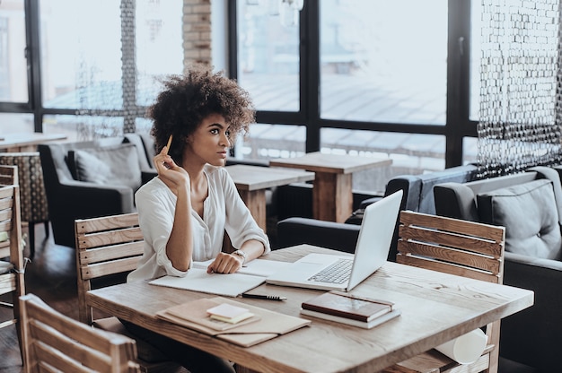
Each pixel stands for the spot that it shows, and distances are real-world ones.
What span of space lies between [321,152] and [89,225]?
3.44 meters

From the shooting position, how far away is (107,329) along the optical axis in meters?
2.58

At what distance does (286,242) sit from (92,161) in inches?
78.4

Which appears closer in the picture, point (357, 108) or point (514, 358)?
point (514, 358)

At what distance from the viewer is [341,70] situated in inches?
244

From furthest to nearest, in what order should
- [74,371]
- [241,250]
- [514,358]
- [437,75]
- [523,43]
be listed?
1. [437,75]
2. [523,43]
3. [514,358]
4. [241,250]
5. [74,371]

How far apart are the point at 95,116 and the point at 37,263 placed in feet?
6.34

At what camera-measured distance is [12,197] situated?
3.45 m

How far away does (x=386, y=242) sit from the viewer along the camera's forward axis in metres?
2.45

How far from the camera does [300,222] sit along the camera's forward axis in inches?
162

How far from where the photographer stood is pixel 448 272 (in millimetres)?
2816

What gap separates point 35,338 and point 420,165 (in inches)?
172

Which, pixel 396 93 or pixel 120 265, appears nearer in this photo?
pixel 120 265

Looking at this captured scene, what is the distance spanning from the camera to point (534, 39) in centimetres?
455

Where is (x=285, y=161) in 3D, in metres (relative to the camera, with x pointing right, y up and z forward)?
(0.03, 0.17, 5.44)

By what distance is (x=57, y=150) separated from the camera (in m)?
5.53

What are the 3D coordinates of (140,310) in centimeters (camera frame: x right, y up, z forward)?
(-36, -32, 208)

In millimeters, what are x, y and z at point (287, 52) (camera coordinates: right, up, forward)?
(55, 1087, 6574)

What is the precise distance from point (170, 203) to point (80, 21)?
16.7 feet

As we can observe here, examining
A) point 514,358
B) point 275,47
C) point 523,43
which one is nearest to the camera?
point 514,358

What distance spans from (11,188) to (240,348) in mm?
1970

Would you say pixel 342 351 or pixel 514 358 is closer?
pixel 342 351

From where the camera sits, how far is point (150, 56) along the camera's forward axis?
22.8 ft
